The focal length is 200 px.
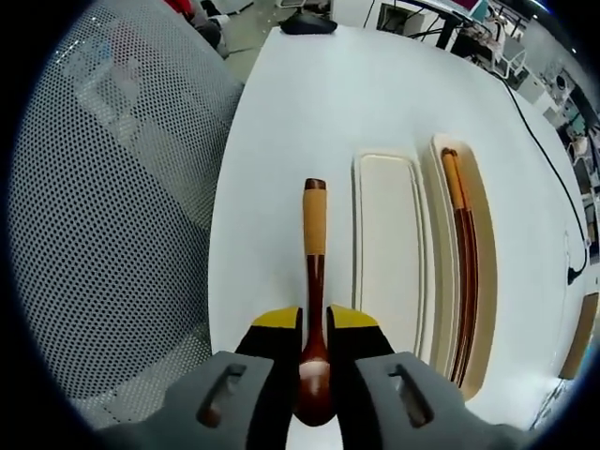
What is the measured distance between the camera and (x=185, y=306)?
0.129 metres

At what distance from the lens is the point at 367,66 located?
0.655 feet

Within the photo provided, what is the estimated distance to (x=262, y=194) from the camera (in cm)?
14.8

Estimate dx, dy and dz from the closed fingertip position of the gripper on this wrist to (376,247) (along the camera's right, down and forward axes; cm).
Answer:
(3.6, -3.6, 0.7)

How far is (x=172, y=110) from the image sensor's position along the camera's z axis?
4.55 inches

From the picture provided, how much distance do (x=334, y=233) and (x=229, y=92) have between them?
19.0cm

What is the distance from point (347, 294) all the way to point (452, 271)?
0.087m

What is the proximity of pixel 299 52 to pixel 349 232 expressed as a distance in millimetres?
266

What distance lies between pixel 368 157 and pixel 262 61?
0.211m

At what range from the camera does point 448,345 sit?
10.5 centimetres

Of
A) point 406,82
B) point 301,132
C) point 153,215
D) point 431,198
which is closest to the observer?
point 153,215

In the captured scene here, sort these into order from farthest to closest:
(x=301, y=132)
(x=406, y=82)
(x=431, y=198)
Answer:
(x=406, y=82), (x=301, y=132), (x=431, y=198)

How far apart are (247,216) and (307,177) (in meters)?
0.054

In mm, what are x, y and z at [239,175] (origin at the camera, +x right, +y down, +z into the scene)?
(-58, -36, 153)

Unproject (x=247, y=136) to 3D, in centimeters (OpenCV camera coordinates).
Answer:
(-5.8, -7.6, 16.5)

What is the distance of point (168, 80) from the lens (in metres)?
0.102

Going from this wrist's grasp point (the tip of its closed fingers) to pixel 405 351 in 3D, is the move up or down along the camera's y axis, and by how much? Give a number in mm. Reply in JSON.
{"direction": "down", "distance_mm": 44}

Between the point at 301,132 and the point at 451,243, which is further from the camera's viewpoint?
the point at 301,132

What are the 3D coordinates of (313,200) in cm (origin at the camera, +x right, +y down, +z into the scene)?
(0.2, -1.4, 13.9)

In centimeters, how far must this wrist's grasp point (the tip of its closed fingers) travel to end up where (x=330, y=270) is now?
2.1

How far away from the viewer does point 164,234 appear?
0.119 m

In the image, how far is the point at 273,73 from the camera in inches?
7.65

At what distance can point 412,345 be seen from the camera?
0.372 ft

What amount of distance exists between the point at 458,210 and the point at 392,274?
83 mm

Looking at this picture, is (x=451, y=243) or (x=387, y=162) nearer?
(x=451, y=243)

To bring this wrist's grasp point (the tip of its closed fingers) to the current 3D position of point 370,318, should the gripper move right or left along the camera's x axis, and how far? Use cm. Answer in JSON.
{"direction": "right", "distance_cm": 2.0}

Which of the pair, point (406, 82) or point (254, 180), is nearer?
point (254, 180)
